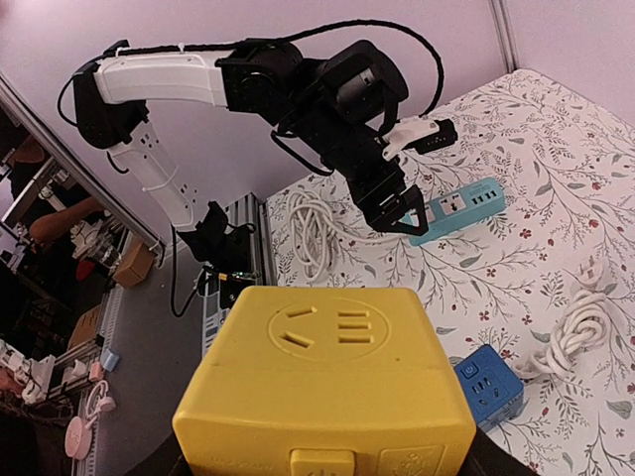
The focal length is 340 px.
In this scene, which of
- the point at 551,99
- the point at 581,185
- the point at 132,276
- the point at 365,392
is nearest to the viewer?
the point at 365,392

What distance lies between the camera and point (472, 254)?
0.435 m

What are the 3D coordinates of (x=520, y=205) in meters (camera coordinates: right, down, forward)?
(0.298, -0.045, 0.441)

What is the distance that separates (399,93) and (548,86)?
53.3cm

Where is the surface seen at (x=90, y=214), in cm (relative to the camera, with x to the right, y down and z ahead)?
(-97.4, -9.2, 121.9)

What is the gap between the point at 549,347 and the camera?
11.17 inches

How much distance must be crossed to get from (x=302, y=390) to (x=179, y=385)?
0.578 meters

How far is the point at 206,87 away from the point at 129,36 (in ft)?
1.333

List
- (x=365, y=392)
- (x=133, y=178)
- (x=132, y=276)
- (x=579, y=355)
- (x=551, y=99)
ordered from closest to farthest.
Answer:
1. (x=365, y=392)
2. (x=579, y=355)
3. (x=551, y=99)
4. (x=133, y=178)
5. (x=132, y=276)

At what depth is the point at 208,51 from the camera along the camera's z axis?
0.298 meters

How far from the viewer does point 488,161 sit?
52.3 cm

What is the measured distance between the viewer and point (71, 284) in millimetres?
3185

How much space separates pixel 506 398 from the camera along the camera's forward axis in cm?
23.1

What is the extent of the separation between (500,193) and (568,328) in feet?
0.718

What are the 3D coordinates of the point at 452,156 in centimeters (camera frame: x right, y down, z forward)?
(24.3, -14.5, 57.2)

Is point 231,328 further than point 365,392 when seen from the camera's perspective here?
Yes

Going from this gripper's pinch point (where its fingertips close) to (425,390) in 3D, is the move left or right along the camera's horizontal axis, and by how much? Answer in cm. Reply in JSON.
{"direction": "right", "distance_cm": 2.0}

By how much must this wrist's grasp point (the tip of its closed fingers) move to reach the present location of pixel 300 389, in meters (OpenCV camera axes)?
(-0.005, -0.022, -0.031)

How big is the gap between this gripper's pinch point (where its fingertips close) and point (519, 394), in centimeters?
23.1

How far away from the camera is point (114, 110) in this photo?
0.363m

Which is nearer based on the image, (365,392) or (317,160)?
(365,392)

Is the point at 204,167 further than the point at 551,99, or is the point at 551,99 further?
the point at 204,167

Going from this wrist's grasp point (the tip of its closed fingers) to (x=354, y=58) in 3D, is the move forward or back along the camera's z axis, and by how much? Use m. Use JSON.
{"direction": "forward", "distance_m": 0.177}

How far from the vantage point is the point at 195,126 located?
0.680 meters

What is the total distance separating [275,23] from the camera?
562 millimetres

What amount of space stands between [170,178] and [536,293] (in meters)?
0.533

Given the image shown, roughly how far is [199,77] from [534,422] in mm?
498
